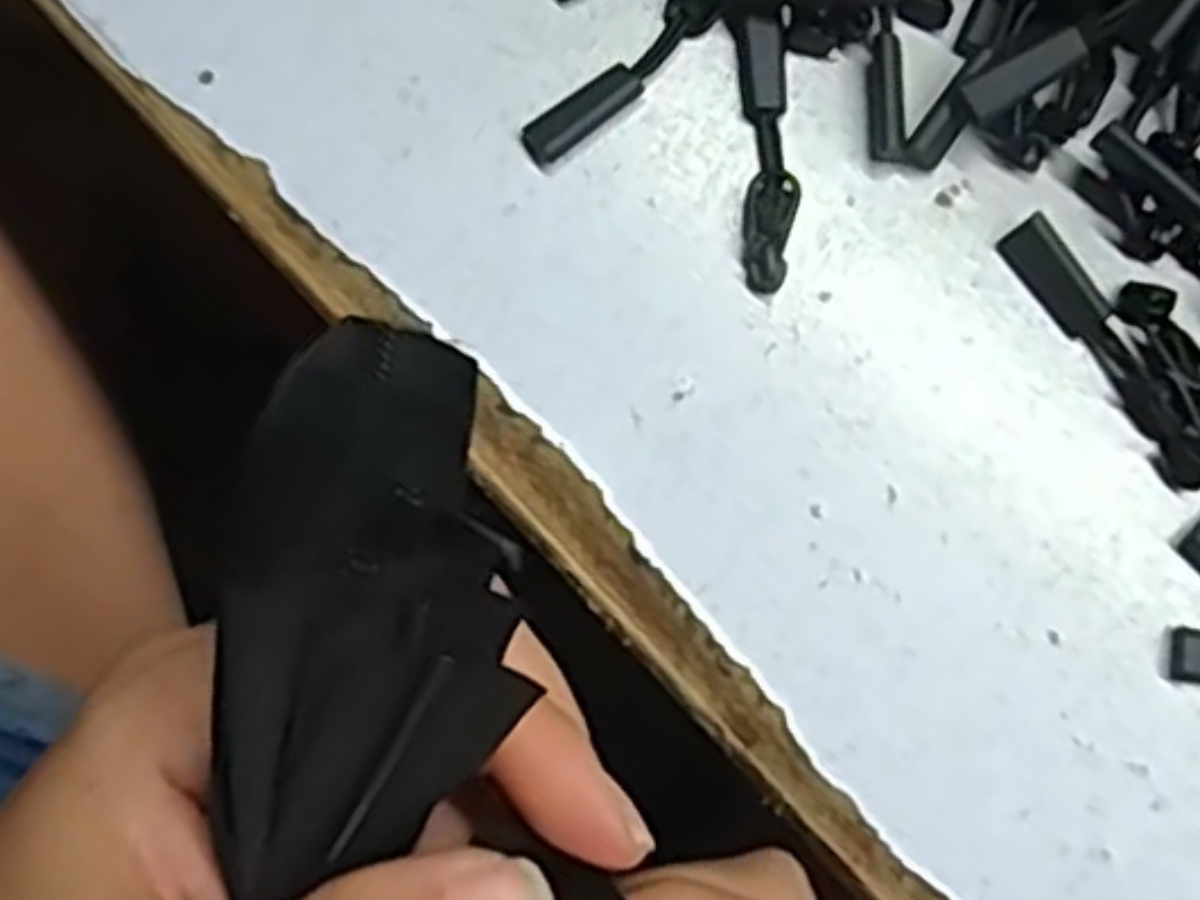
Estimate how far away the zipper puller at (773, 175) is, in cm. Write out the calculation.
Edge pixels: (764, 14), (773, 296)
Physical span: about 5.4 cm
Span in the image = sqrt((773 - 764)^2 + (296 - 14)^2) = 282 px
Focal length: about 1300 px
Distance = focal length * physical span / span in the image = 1300 * 5.4 / 282 = 24.9 cm
